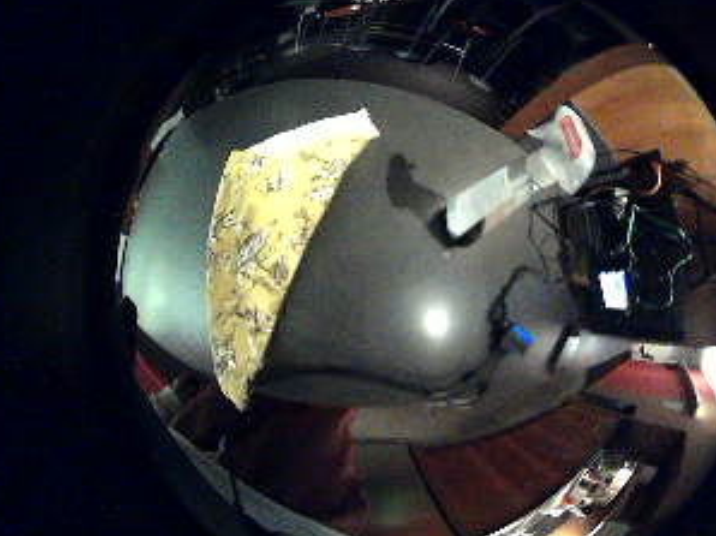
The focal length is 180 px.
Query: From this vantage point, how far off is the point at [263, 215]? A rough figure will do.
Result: 25 centimeters
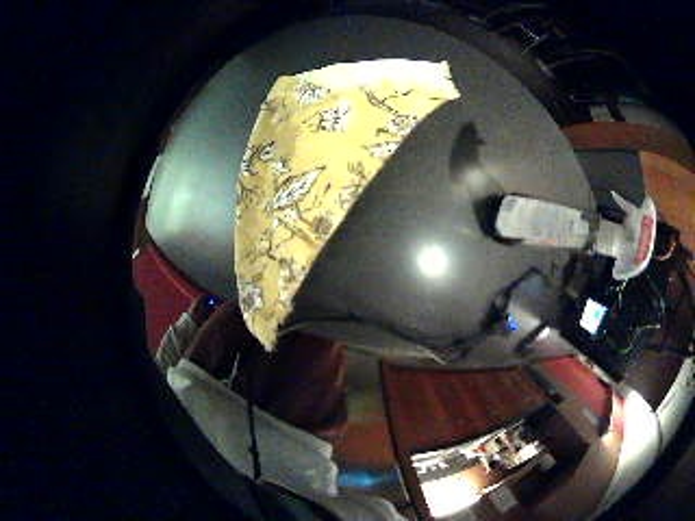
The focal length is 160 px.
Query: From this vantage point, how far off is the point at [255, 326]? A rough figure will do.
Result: 20 centimeters
